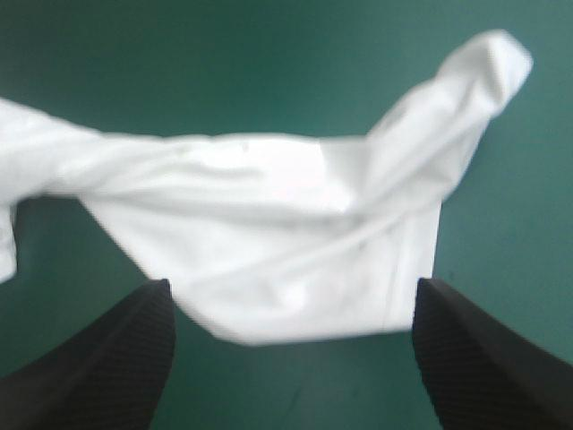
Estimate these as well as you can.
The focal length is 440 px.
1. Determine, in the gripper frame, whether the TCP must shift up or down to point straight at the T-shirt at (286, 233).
down
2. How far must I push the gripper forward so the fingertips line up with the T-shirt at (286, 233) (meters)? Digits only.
0.174
